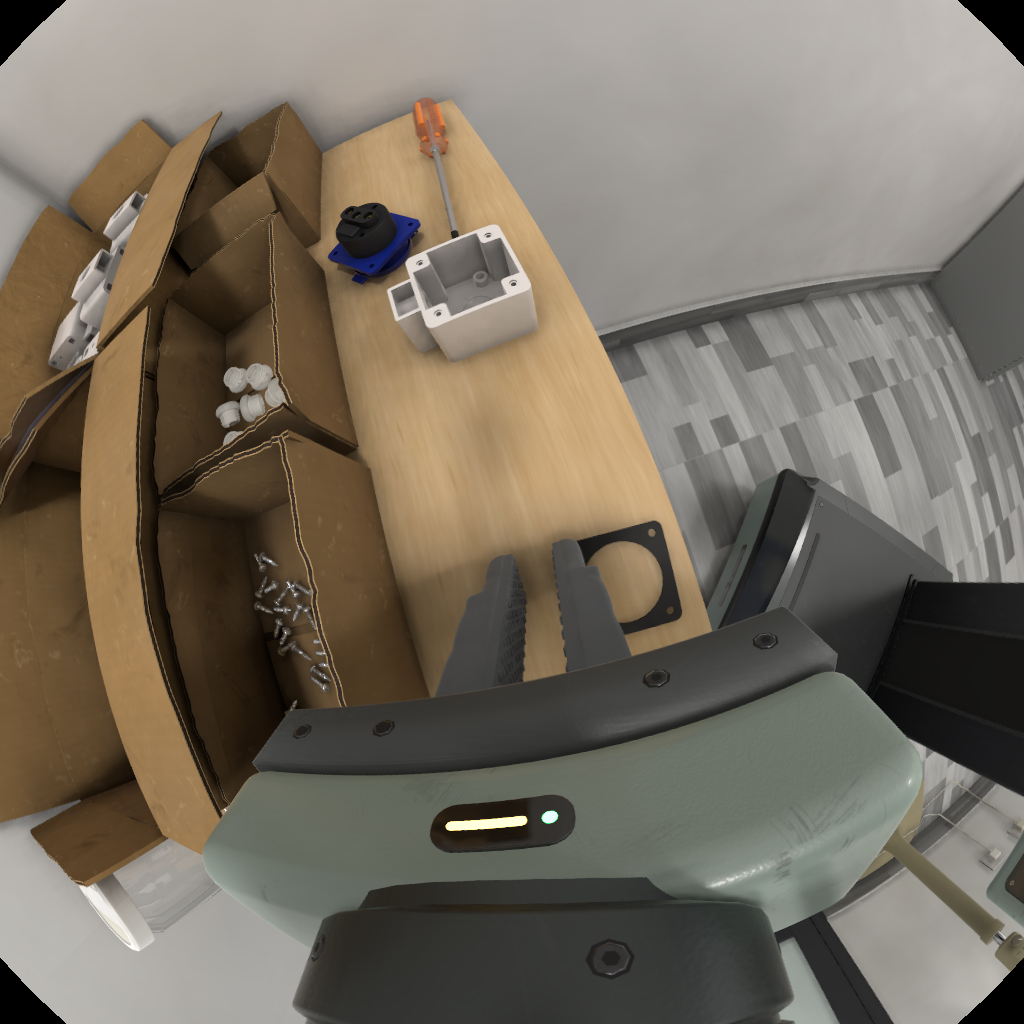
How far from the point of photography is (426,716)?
0.069 meters

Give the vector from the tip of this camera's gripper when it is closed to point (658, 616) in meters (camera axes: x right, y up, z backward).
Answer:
(0.058, -0.023, 0.000)

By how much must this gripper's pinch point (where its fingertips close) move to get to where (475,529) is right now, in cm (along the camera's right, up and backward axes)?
(-3.0, 1.8, -2.0)

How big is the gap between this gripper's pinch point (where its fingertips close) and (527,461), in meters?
0.056

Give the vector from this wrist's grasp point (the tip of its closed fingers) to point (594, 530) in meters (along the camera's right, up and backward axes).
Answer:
(0.028, 0.018, -0.011)

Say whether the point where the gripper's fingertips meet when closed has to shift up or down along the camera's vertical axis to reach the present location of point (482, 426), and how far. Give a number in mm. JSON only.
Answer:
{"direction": "up", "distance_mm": 71}

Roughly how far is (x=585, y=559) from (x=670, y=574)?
4.2cm

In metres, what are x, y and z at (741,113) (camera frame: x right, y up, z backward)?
(0.322, 0.560, -0.309)

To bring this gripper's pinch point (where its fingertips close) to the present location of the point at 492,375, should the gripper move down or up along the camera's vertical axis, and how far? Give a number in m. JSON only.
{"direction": "up", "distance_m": 0.100}

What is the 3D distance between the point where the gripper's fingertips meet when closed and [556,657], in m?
0.045

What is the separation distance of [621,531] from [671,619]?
1.95 inches

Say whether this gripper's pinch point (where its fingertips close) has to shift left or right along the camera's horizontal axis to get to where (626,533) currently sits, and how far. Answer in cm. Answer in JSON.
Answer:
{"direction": "right", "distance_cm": 4.3}

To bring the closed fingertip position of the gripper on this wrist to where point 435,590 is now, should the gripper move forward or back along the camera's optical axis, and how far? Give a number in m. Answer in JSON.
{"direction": "forward", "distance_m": 0.019}

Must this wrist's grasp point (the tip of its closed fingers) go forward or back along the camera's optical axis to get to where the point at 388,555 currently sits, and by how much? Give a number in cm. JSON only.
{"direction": "forward", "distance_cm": 2.3}

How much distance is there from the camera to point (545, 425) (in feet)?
0.669

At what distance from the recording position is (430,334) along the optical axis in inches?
8.06

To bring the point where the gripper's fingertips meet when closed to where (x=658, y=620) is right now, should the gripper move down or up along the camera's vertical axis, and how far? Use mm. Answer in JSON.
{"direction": "down", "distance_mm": 25}

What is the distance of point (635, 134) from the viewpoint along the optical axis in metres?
0.358

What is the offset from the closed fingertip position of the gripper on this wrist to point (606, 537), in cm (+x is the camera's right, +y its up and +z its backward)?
(3.3, 1.5, -0.8)
